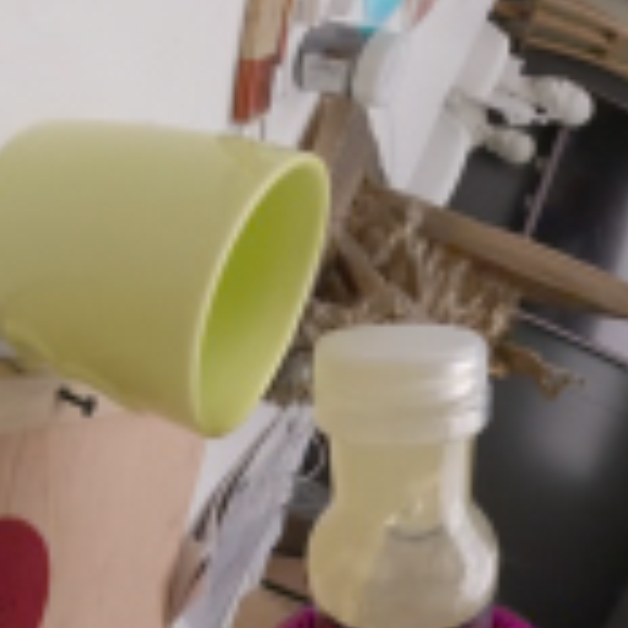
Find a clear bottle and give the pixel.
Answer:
(403, 522)

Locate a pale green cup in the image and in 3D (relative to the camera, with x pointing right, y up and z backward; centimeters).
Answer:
(143, 267), at (-3.5, 1.1, -9.2)

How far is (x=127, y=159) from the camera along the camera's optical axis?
0.101 metres

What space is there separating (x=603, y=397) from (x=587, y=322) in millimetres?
448

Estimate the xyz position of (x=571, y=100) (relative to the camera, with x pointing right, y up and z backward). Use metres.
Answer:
(1.185, 1.161, -1.949)

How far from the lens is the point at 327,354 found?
0.091 metres

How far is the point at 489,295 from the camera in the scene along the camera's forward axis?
1.749 feet

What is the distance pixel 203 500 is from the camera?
43.2 centimetres

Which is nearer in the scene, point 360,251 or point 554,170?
point 360,251

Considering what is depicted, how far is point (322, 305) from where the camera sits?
1.343 feet

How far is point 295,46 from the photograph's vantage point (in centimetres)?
27.4

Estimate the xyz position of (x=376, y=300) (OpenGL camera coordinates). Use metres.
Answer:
(0.054, 0.013, -0.421)

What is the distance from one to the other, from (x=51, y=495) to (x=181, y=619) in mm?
299

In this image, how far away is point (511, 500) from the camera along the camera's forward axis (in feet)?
7.380

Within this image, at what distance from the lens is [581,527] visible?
2161mm

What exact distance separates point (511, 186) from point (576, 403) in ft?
4.033

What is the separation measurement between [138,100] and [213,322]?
0.101m

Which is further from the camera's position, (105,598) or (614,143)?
(614,143)
